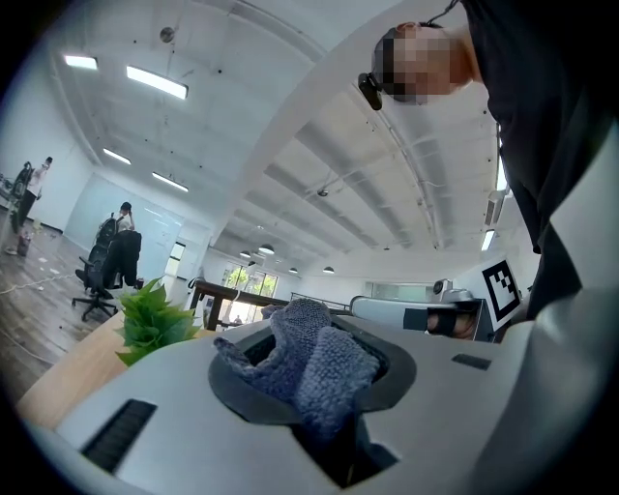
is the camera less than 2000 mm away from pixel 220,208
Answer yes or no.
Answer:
No
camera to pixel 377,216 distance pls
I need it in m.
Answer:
Its depth is about 3.718 m.
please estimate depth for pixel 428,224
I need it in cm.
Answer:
332.0 cm, roughly.
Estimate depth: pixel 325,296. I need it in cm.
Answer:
Close to 641.3 cm.
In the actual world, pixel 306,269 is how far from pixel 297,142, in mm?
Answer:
I get 5793 mm.
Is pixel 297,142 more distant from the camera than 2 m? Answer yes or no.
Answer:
Yes
